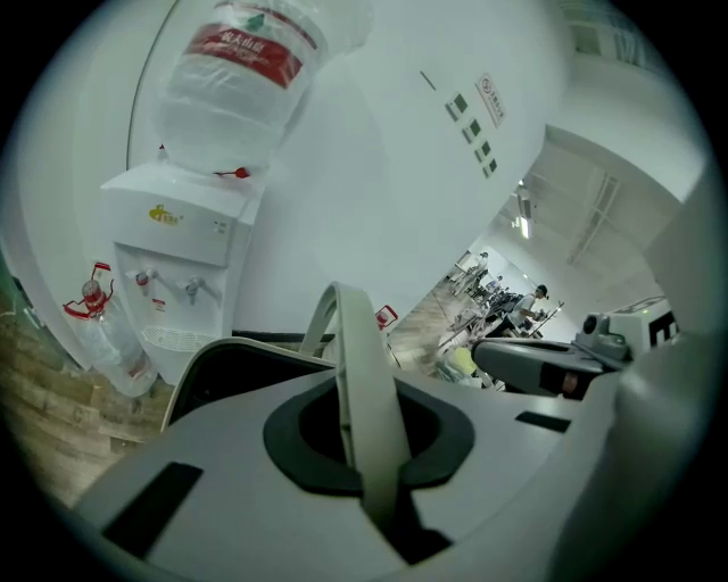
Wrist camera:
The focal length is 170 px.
How far is pixel (439, 290) from me, looking through this camera (cm)? A rough figure will do.
roughly 392 centimetres

What's the camera's distance to pixel (233, 150) (cm)? A rough figure will do.
roughly 20 centimetres

Tell me which of pixel (354, 410) and pixel (438, 211) is more distant from the lens.
pixel (438, 211)

For pixel (406, 198) and pixel (415, 349), which is farther from the camera?
pixel (415, 349)

